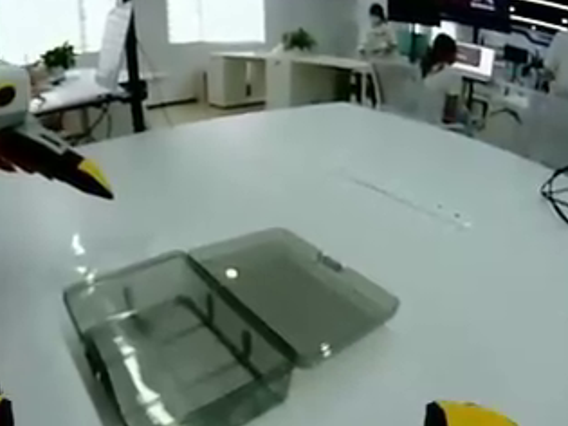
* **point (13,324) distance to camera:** 28 cm
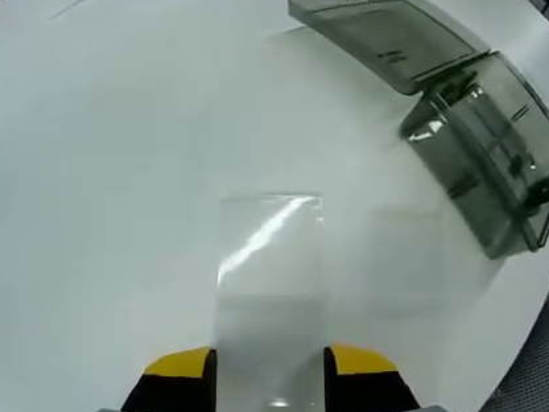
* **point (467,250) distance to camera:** 15 cm
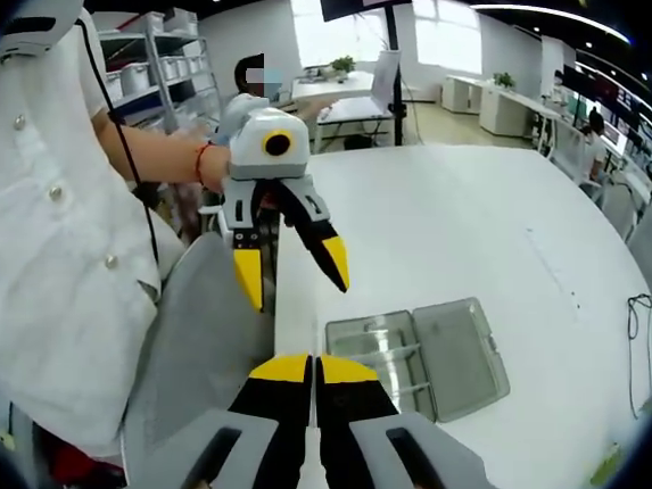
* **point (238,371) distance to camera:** 28 cm
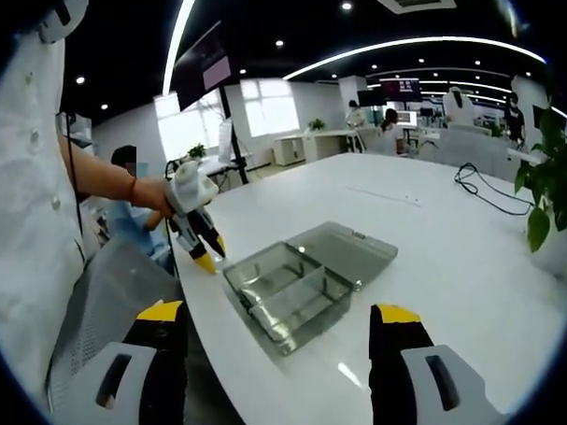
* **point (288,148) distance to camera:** 491 cm
